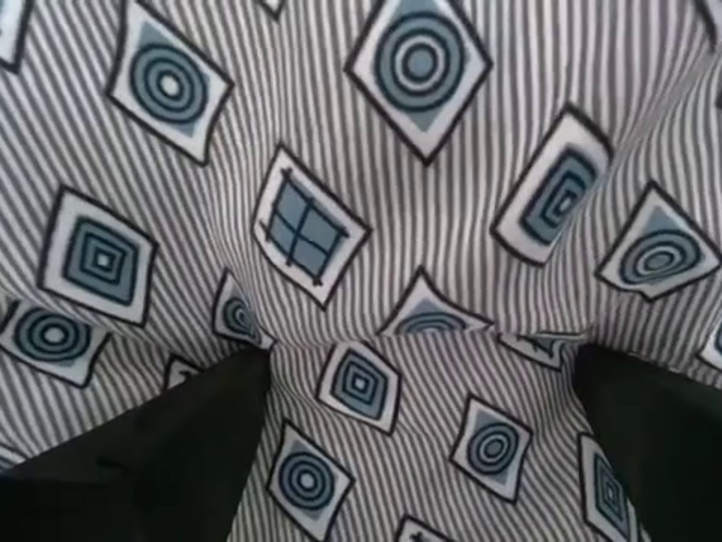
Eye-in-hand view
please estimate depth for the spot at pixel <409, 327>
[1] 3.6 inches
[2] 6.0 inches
1
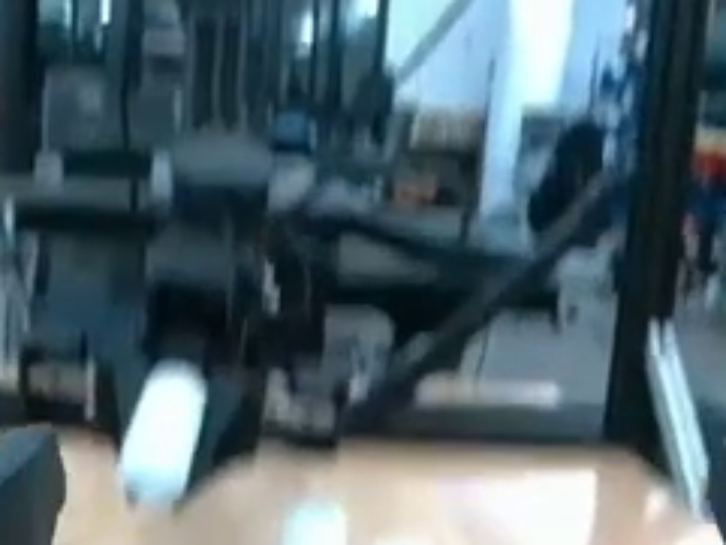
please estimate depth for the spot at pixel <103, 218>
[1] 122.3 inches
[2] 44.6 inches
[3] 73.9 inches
2
